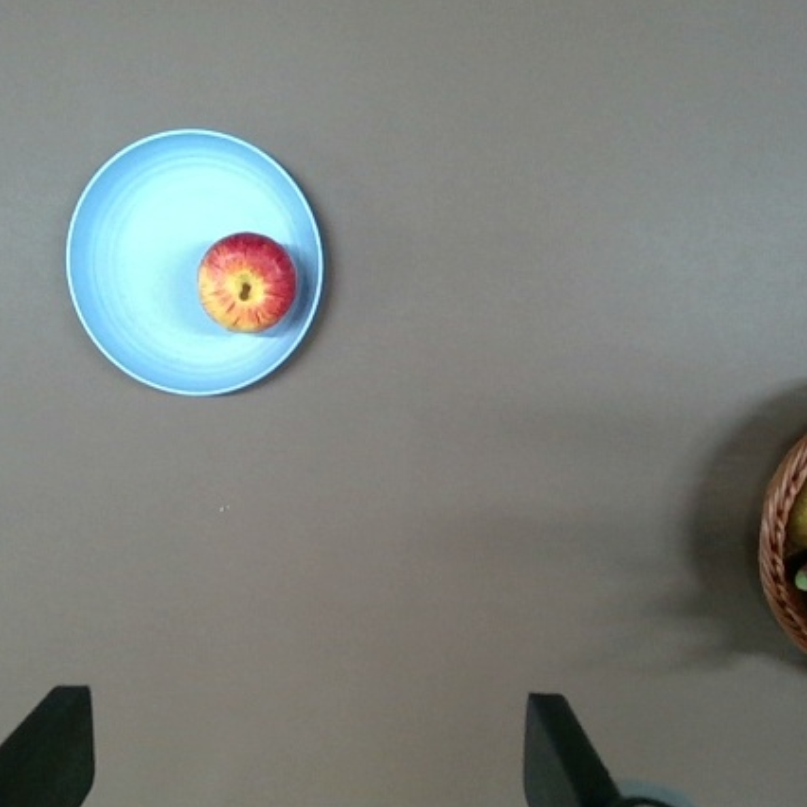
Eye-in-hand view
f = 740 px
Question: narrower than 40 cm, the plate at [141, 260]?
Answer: yes

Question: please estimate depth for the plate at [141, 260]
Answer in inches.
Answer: 22.9 in

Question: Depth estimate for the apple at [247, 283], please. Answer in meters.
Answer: 0.523 m

